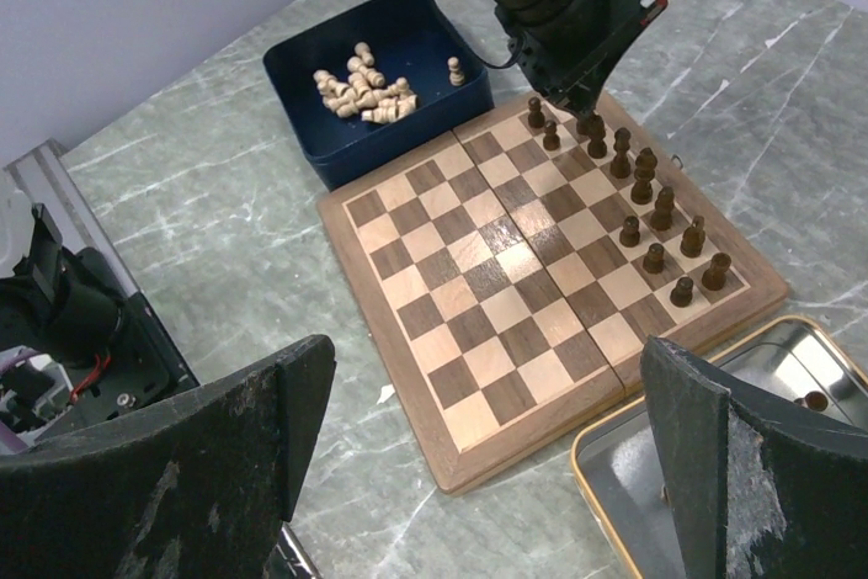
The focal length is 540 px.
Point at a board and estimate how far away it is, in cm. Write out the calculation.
Position in the image: (514, 304)
Opposite edges: (379, 352), (696, 187)
Size in the image = sqrt((696 - 379)^2 + (352 - 187)^2) = 357 px
Real size ≈ 28.8 cm
Distance = focal length * real size / size in the image = 540 * 28.8 / 357 = 43.6 cm
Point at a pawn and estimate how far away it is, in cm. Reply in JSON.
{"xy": [629, 233], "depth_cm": 41.0}
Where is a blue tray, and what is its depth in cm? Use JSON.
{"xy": [411, 37], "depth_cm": 60.9}
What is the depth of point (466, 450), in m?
0.37
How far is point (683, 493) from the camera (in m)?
0.12
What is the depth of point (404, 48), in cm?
60.4
